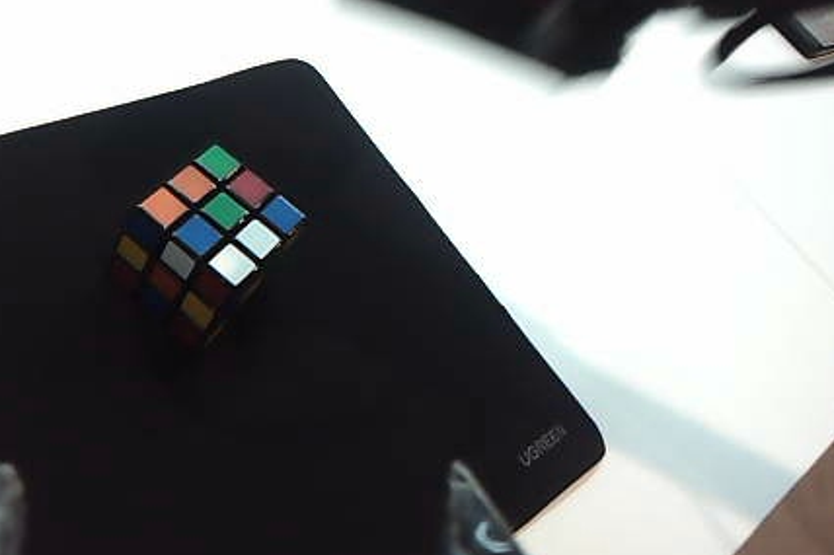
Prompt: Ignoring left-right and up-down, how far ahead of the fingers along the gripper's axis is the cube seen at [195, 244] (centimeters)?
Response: ~24.0 cm.

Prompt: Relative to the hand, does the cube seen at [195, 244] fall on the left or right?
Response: Left.

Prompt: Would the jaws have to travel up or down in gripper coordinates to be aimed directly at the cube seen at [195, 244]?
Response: Down.

